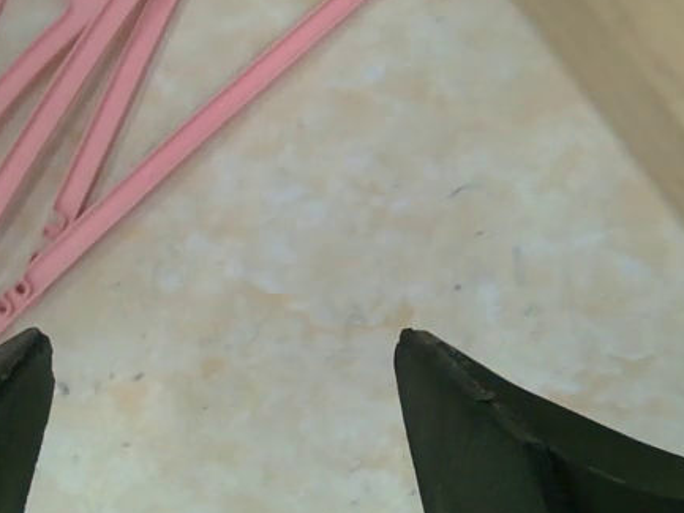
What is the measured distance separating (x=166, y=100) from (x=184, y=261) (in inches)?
3.83

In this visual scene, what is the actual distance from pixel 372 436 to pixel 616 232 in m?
0.191

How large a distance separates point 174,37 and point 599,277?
0.955 ft

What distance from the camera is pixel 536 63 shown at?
43.8 cm

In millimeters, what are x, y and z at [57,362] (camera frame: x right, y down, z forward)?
(-160, 60, 367)

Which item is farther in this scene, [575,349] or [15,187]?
[575,349]

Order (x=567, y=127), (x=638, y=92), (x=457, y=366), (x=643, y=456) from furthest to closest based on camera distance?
(x=567, y=127) → (x=638, y=92) → (x=457, y=366) → (x=643, y=456)

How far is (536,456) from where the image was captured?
0.086 metres

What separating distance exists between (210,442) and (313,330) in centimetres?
8.5

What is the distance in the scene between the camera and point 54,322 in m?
0.370

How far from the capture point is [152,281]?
382 millimetres

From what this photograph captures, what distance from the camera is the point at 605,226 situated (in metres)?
0.432

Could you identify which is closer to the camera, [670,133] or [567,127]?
[670,133]

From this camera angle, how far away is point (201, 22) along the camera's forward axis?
0.405 metres

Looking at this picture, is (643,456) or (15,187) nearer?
(643,456)

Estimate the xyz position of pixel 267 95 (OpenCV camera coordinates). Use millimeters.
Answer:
(-45, -97, 407)

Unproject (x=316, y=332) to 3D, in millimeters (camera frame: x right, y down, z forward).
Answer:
(-16, 43, 394)

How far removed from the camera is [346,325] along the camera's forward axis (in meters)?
0.398

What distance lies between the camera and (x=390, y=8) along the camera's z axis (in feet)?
1.400

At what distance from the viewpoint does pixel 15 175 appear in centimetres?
35.7

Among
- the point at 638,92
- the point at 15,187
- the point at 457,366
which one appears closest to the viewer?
the point at 457,366

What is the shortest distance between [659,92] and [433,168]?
124mm

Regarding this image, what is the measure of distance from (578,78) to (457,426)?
36.9 centimetres
